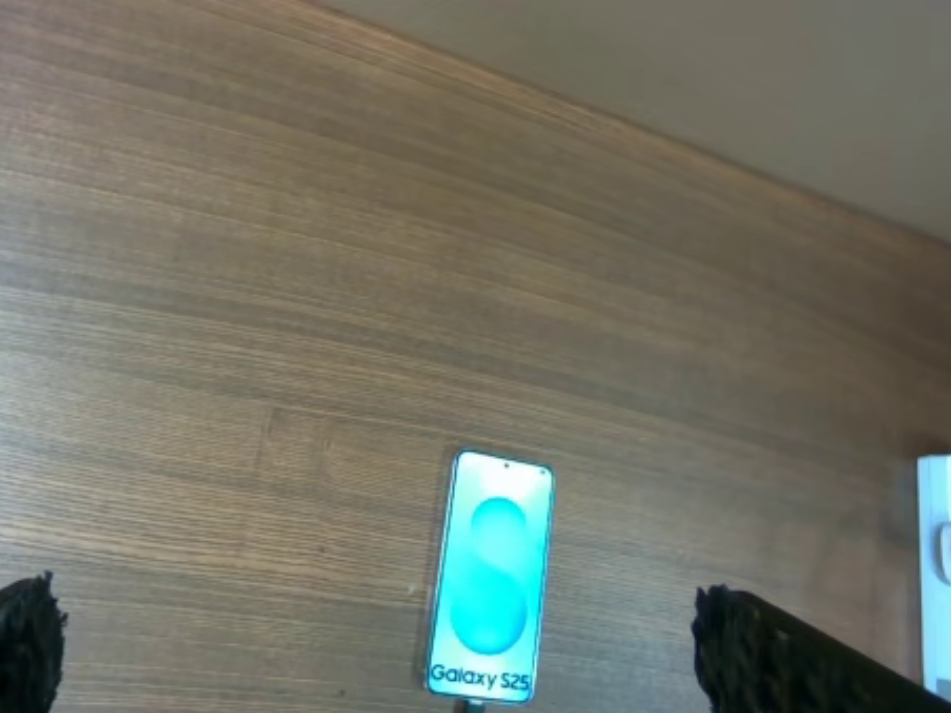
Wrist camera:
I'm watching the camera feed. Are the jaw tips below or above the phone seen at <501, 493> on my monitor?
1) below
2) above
1
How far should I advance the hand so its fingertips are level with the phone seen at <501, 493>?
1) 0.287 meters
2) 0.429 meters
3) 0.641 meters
1
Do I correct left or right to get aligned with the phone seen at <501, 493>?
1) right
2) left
1
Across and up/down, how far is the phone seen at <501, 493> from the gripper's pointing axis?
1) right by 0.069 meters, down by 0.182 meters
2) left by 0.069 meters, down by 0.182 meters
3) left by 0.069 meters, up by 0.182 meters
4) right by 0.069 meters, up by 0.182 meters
1
